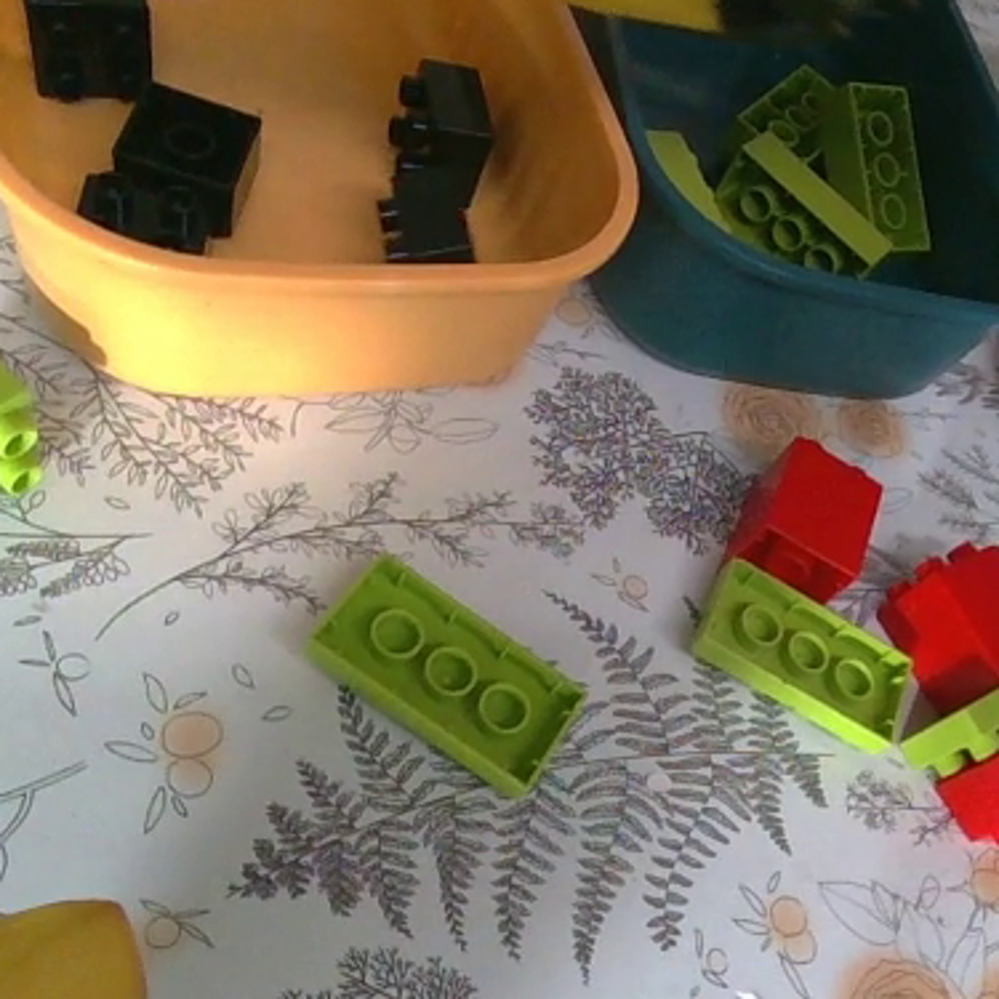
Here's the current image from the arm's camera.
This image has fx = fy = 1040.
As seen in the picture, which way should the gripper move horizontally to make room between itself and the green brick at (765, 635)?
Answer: Left.
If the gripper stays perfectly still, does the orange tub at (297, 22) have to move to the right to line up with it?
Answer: Yes.
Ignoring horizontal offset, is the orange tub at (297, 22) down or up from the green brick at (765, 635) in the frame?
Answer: Up.
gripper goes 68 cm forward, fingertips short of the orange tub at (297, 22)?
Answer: No.
